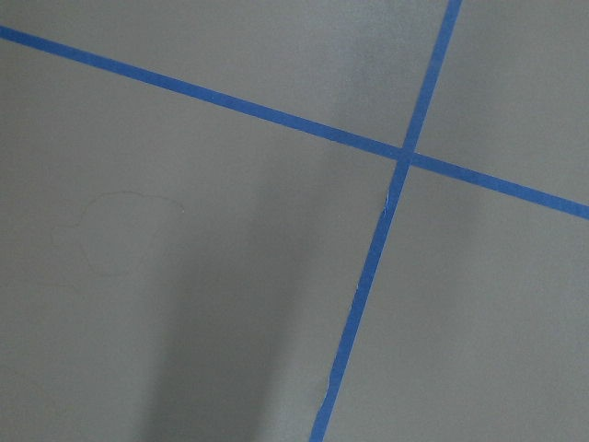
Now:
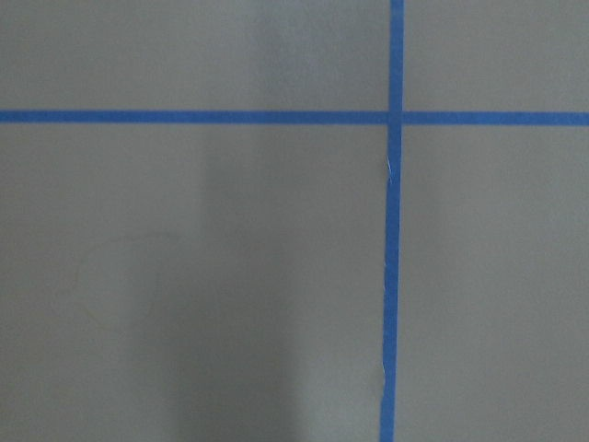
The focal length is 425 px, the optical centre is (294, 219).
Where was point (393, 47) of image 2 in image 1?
[423, 93]
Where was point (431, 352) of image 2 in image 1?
[376, 379]
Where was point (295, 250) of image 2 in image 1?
[281, 249]
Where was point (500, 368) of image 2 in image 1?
[435, 413]
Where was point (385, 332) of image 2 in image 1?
[339, 348]
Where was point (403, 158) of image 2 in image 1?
[403, 195]
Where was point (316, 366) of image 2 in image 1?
[267, 361]
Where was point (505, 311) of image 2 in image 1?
[455, 361]
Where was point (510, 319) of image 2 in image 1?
[457, 370]
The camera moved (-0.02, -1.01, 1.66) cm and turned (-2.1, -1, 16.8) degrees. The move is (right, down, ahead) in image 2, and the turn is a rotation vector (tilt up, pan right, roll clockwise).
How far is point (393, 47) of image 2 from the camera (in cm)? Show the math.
In image 1: (423, 93)
Lens distortion: small
Without the rotation = (423, 93) rotated by (2.1, 1, -16.8) degrees = (388, 42)
Disparity in x = 388 - 393 = -5 px, too small to triangulate
Estimated depth: about 30.1 cm
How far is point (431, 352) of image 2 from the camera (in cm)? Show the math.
In image 1: (376, 379)
Lens distortion: small
Without the rotation = (376, 379) rotated by (2.1, 1, -16.8) degrees = (423, 331)
Disparity in y = 331 - 352 = -21 px
Pixels from centre = 331 - 219 = 112 px
Depth = (focal length * move down - pixels from centre * move ahead) / disparity = (425 * (-1.01) - 112 * 1.66) / (-21) = (-429.25 - 185.92) / (-21) = -615.17 / (-21) = 29.3 cm
